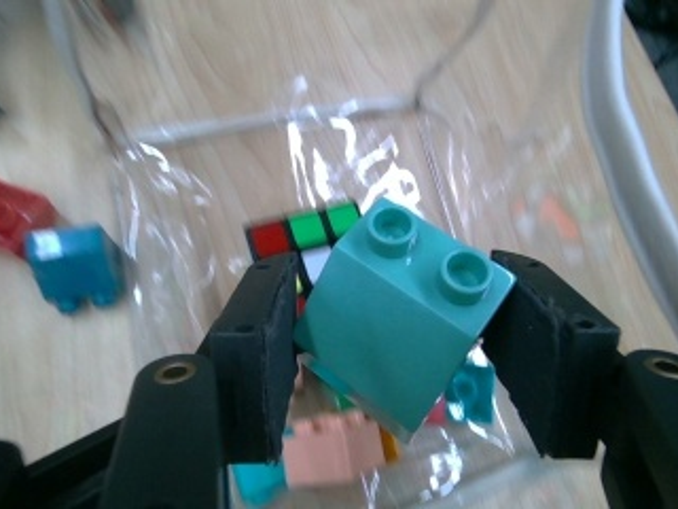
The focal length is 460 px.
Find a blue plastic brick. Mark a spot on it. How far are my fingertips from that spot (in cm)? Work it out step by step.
Where the fingertips would meet: at (392, 281), depth ~ 11.2 cm
Blue plastic brick: at (409, 291), depth ~ 7.5 cm
Ahead = object depth - fingertip depth = 7.5 - 11.2 = -3.7 cm
Right of the fingertips ~ 0.0 cm
Down from the fingertips ~ -0.1 cm
Total distance = sqrt(ahead**2 + right**2 + down**2) = sqrt((-3.7)**2 + 0.0**2 + (-0.1)**2) = 3.7 cm
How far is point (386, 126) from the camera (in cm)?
30.9
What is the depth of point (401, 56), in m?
0.33
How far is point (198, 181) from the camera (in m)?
0.27
